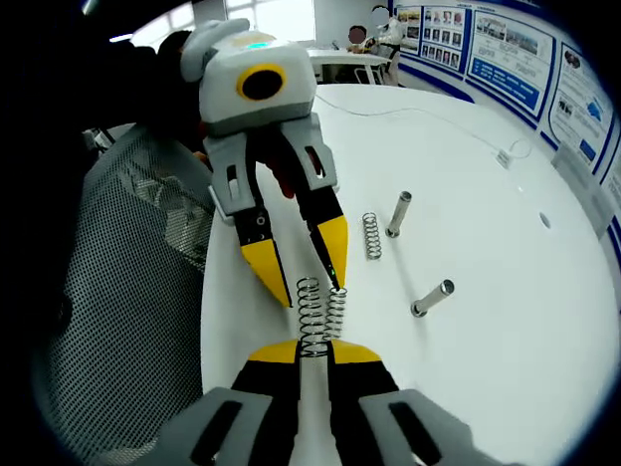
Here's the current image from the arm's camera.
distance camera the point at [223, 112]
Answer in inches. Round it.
~4 inches.
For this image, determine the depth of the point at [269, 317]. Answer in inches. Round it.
~7 inches.
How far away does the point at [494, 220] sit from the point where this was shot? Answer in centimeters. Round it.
~22 centimeters.
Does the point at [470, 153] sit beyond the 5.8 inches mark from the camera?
Yes.
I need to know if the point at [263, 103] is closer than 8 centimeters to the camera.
No.
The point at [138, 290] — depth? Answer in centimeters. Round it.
~16 centimeters.
